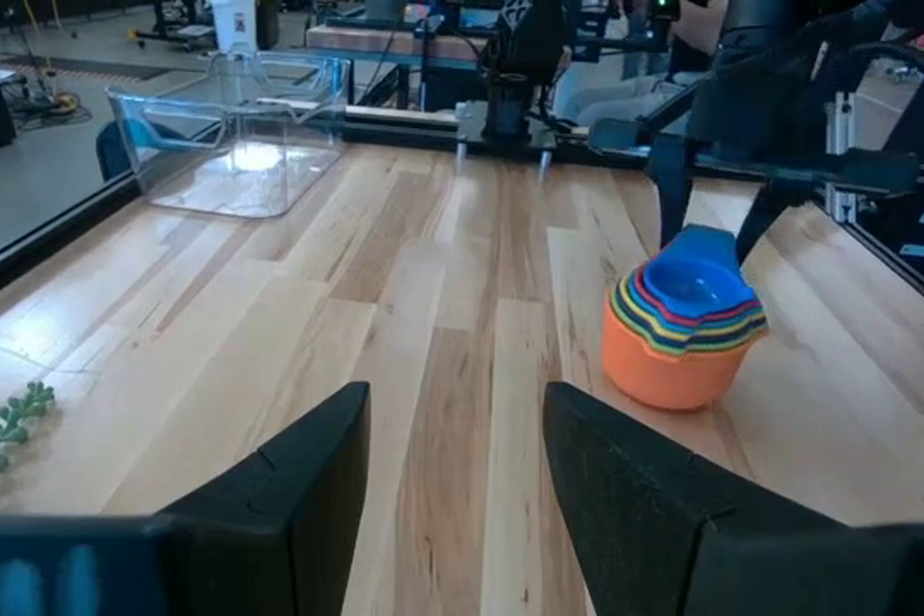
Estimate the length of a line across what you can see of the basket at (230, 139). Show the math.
Actual span ≈ 15.0 cm
Edge pixels: (228, 57), (228, 214)
Span in the image = 214 - 57 = 157 px
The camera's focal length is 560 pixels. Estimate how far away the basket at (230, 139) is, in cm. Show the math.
Depth = focal length × actual span / span in the image = 560 × 15.0 / 157 = 53.5 cm
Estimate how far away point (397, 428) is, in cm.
31.1
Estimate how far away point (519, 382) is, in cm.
34.8
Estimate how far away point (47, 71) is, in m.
3.707
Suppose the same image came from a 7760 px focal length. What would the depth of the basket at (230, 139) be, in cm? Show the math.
Depth = focal length × actual span / span in the image = 7760 × 15.0 / 157 = 741.4 cm
